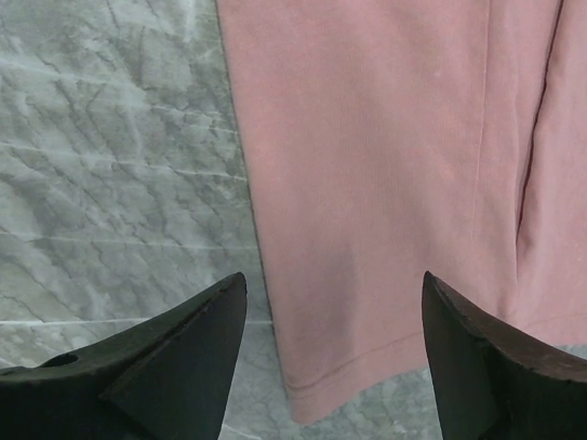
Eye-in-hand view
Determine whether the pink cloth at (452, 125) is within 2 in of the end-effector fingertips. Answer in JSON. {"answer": false}
